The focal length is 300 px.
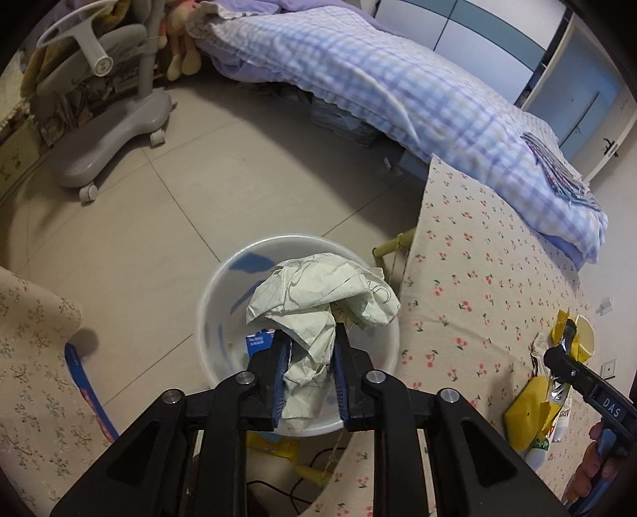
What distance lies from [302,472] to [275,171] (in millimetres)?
771

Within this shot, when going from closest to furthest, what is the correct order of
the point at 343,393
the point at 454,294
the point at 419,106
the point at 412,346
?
the point at 343,393, the point at 412,346, the point at 454,294, the point at 419,106

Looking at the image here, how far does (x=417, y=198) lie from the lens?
79.3cm

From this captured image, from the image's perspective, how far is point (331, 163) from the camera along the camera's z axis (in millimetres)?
769

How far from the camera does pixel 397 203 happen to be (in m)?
0.75

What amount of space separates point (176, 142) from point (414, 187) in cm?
87.1

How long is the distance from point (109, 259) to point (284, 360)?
651 millimetres

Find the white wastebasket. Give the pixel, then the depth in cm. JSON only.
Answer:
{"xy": [223, 286], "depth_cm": 22.1}

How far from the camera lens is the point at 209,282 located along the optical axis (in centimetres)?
20.3

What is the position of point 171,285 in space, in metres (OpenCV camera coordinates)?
(-0.318, 0.035, 0.498)

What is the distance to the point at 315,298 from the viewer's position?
0.312 ft

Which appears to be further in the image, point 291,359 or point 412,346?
point 412,346

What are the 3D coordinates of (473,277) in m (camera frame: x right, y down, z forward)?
(0.201, 0.010, 0.260)

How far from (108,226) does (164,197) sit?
0.633 feet

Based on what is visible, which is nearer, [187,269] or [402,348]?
[402,348]

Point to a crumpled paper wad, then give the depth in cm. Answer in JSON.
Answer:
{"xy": [319, 302], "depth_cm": 9.5}

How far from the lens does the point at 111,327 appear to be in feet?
1.38

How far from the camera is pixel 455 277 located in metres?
0.26

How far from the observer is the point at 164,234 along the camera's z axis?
54.5 cm
